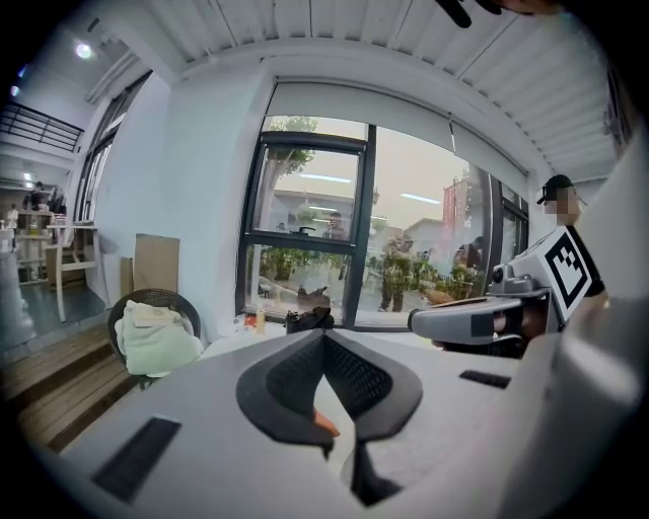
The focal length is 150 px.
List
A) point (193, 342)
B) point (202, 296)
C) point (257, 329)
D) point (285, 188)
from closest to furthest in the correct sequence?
point (193, 342)
point (202, 296)
point (257, 329)
point (285, 188)

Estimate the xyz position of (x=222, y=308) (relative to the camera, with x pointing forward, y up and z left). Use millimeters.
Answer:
(936, -365, 704)

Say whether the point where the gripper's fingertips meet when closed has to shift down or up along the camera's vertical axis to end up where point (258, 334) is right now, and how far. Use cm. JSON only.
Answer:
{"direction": "down", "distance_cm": 49.5}

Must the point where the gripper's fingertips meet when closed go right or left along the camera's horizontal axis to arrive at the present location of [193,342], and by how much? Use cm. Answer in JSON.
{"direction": "left", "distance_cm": 68.7}

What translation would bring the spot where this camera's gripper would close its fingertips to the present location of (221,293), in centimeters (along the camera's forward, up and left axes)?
(80.8, -19.6, 69.6)

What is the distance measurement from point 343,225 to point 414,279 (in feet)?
2.597

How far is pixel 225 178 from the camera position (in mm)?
796

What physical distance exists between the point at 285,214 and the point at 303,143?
601mm

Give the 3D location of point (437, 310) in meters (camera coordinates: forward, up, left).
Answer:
(0.114, -0.048, -0.103)

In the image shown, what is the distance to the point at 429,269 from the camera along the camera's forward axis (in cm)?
122.9

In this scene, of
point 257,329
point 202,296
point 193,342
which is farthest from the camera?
point 257,329

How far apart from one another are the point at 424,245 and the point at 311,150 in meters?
1.247

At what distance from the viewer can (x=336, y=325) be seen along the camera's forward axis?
118.9 cm

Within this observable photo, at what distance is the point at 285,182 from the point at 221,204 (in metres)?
0.519

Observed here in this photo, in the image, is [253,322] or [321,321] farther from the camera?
[253,322]

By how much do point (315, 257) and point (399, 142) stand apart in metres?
1.249

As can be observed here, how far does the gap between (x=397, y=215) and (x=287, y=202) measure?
34.80 inches

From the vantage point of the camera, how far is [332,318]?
3.351ft

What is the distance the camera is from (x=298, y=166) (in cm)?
110.6

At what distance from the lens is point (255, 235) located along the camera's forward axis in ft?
3.648

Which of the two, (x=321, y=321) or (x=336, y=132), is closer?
(x=321, y=321)

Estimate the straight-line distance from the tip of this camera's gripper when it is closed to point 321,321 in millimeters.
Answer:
894

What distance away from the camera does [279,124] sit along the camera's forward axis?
3.440ft

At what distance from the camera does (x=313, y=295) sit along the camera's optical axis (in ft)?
4.103

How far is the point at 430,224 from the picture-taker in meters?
1.178

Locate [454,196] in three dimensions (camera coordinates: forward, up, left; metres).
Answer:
(1.154, 0.592, -1.282)
